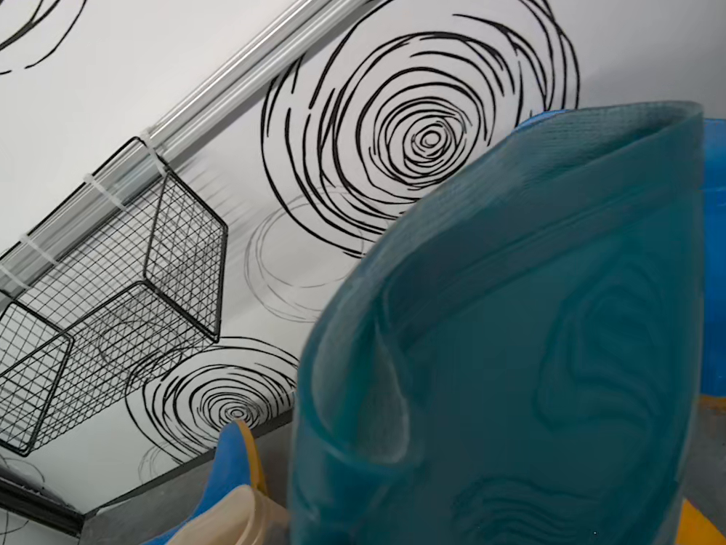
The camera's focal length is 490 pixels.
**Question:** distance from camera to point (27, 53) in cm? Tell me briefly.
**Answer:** Somewhere near 40 cm.

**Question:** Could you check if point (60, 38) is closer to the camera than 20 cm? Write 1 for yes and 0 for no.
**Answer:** 0

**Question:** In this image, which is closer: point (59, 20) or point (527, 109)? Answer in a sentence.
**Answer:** Point (59, 20) sits closer.

